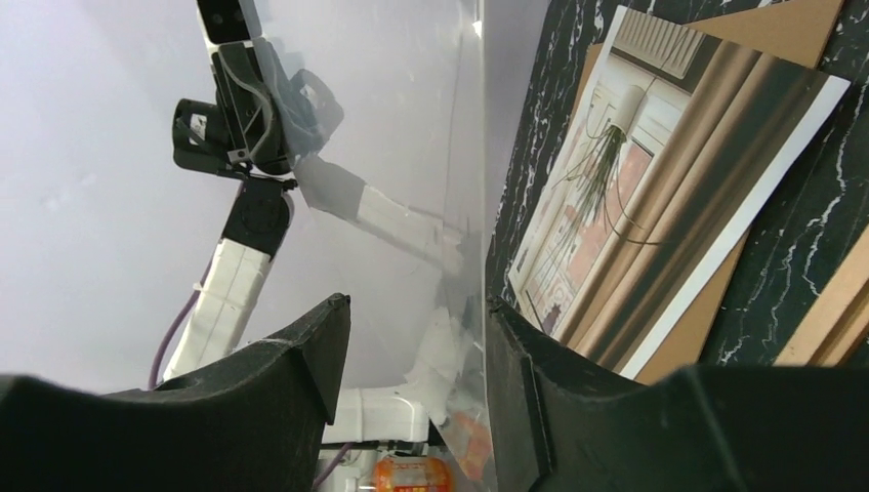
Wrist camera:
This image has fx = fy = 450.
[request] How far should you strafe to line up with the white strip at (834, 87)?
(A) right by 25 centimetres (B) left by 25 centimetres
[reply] (A)
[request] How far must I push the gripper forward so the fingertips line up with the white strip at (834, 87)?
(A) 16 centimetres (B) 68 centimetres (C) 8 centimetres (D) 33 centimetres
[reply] (A)
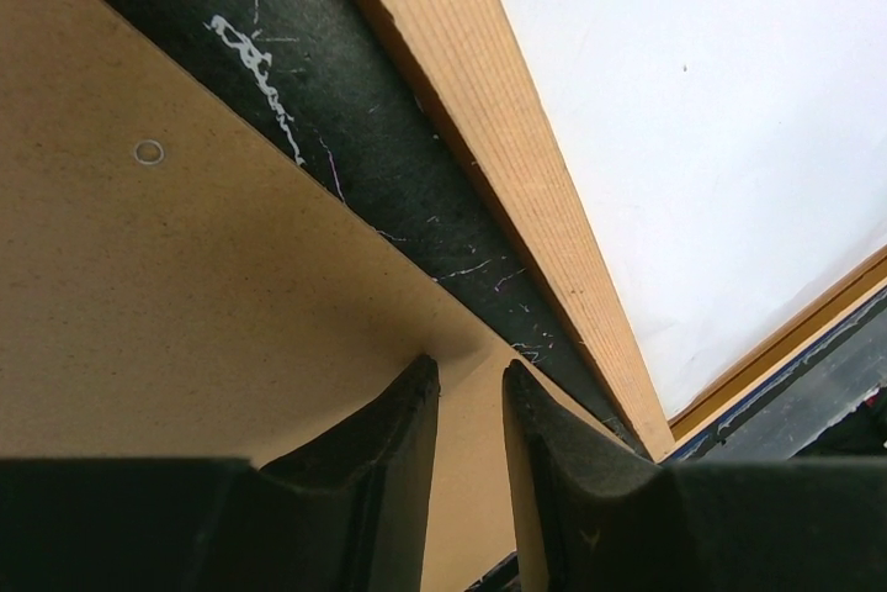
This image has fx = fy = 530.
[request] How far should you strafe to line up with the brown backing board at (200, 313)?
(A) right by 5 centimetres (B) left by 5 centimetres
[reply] (B)
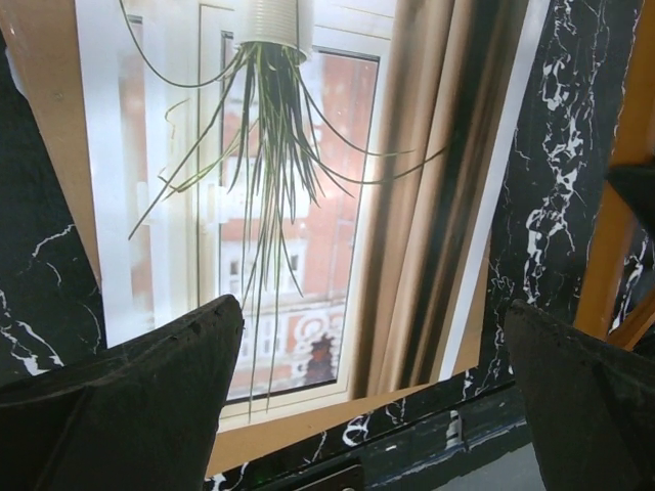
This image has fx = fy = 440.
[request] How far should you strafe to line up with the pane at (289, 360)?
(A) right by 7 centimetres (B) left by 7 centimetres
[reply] (B)
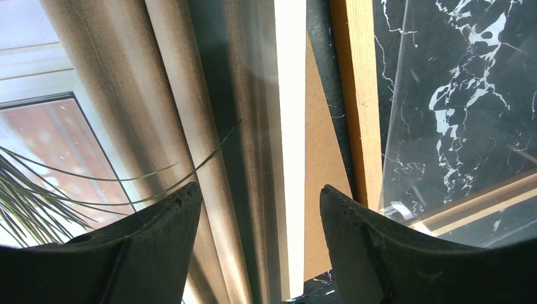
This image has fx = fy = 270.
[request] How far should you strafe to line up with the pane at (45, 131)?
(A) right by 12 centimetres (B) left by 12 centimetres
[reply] (B)
